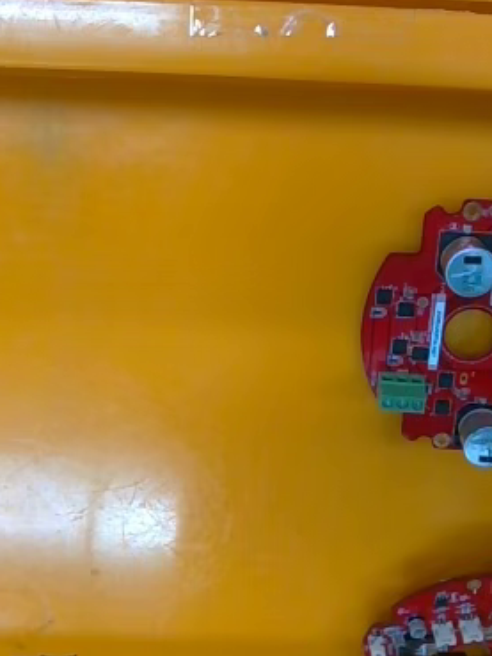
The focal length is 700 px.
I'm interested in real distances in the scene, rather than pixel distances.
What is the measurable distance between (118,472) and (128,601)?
64mm

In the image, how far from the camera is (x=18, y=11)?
0.149 m

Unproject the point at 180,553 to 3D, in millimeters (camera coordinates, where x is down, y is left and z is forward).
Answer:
(91, 27, 280)

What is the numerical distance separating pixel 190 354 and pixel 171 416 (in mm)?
26

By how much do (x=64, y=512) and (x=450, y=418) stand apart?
15.1 cm

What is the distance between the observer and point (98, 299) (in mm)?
238

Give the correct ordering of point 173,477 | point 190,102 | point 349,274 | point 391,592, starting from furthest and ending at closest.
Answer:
point 391,592 > point 173,477 > point 349,274 > point 190,102

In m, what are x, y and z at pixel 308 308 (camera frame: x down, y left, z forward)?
(-0.007, -0.021, 0.241)

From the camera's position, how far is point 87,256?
23.3 centimetres

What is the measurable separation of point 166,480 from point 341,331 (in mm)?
89

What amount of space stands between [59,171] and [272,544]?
16.4 cm

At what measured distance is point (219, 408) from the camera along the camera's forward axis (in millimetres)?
255

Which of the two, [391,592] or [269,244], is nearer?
[269,244]

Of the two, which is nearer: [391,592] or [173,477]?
[173,477]

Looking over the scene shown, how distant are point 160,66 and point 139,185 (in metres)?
0.071

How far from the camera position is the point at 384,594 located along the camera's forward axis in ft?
0.954

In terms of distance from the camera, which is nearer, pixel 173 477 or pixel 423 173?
pixel 423 173

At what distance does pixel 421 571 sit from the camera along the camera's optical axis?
0.287 meters

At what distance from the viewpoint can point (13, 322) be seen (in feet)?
0.790

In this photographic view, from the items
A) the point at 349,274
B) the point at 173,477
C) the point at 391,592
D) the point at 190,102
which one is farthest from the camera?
the point at 391,592

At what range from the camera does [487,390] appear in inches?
9.66

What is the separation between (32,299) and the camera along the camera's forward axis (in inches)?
9.36

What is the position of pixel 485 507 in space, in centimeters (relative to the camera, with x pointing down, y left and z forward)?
(7.1, -9.5, 27.5)
